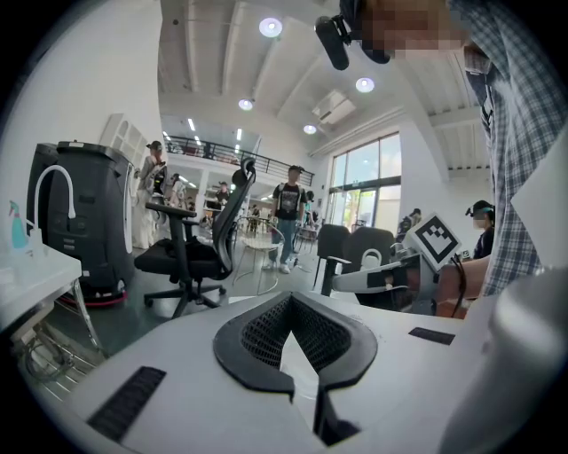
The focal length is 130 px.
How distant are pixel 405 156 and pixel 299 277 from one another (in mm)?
4238

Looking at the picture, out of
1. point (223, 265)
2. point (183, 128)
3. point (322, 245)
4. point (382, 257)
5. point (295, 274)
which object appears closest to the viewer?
point (223, 265)

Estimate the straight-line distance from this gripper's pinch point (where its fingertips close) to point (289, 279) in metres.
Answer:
1.70

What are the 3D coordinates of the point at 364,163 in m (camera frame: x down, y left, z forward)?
(-2.228, -2.742, 4.175)

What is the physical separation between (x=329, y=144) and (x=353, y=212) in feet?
9.17

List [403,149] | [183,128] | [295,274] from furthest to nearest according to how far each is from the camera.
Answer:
[183,128]
[403,149]
[295,274]

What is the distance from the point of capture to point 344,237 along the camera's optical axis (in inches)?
48.29

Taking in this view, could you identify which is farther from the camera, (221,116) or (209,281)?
(221,116)

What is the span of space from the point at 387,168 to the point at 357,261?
4.17 m

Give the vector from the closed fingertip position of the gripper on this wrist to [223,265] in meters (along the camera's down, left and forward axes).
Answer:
(0.168, 0.365, 0.583)

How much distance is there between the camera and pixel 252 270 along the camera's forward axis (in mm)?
1705

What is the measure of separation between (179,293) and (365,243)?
135.2 centimetres

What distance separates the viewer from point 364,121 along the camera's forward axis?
3375mm

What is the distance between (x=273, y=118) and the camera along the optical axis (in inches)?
181.50

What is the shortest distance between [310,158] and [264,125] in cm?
233.1

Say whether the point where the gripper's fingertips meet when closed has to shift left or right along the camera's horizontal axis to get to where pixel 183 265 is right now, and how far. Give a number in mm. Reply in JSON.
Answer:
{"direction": "left", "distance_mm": 500}

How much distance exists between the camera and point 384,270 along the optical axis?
0.494 ft

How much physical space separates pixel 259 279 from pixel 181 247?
1130 mm

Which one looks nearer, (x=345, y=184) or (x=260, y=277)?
(x=260, y=277)

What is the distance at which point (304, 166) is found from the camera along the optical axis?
5365mm

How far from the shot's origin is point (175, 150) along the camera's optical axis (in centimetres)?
378.4

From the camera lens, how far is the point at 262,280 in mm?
1505

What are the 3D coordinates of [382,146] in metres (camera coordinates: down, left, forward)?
(-2.661, -3.202, 3.571)

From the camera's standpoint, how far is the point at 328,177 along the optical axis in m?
5.07

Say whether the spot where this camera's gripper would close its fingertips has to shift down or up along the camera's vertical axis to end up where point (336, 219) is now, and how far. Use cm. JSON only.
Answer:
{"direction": "up", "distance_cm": 29.9}

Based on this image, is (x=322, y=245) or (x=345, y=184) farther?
(x=345, y=184)

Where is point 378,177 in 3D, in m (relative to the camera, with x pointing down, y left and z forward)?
(-1.547, -2.920, 3.706)
